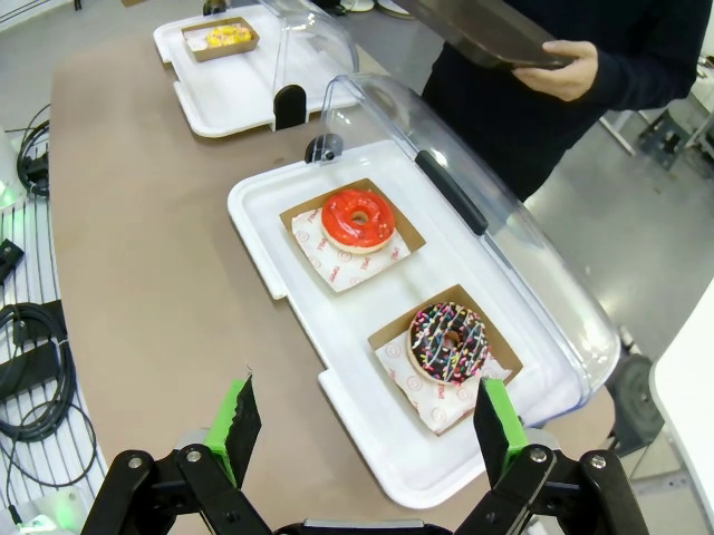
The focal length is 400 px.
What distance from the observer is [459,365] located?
0.422 m

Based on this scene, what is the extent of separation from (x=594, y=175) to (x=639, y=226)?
45.3cm

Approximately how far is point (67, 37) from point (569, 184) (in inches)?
139.59

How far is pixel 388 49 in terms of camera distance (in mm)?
2487

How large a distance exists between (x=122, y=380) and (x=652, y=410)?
1.418 m

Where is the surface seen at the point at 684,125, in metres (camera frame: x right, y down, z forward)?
(2.883, -1.330, 2.539)

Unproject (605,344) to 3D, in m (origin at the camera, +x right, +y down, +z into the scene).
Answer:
(0.268, 0.075, 0.377)

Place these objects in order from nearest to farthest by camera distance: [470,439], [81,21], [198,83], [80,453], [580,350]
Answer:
[580,350], [470,439], [80,453], [198,83], [81,21]

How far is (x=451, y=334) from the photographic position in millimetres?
435

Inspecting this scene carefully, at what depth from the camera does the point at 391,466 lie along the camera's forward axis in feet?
1.226

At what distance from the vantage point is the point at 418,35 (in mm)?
2692

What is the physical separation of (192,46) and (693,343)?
45.24 inches

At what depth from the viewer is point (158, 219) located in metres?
0.498

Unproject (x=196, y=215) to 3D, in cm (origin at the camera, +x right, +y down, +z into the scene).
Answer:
(-21.6, -8.1, 51.0)

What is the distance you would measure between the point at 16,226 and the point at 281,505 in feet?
2.422

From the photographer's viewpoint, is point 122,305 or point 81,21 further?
point 81,21

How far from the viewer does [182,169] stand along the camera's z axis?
545mm

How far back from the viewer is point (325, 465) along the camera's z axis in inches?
15.10

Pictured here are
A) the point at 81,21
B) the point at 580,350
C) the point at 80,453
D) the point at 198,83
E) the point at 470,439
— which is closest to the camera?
the point at 580,350

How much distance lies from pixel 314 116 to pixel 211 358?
435 millimetres

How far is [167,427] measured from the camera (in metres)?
0.374

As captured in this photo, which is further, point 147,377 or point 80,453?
point 80,453

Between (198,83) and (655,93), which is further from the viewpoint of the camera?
(198,83)
